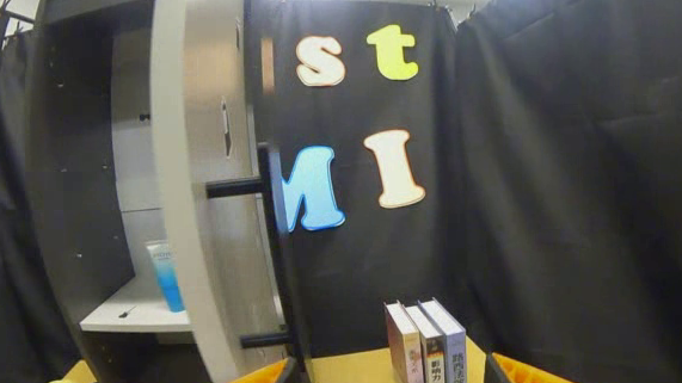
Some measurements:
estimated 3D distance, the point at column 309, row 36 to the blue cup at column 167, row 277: 113.3 centimetres.
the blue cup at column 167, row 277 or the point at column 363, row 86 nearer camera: The blue cup at column 167, row 277.
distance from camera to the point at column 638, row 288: 68.2 centimetres.
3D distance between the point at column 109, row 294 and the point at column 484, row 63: 135.0 centimetres.
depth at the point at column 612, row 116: 72.8 centimetres.
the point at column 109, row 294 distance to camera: 64.1 centimetres.
